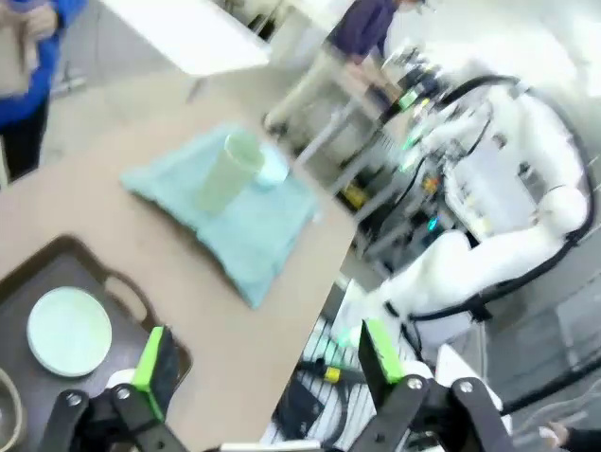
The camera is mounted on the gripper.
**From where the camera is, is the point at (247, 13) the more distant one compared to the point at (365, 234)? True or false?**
true

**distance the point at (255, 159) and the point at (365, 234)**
approximately 203 cm

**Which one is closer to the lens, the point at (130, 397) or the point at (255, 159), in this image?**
the point at (130, 397)

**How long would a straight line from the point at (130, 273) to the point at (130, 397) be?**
approximately 48 cm

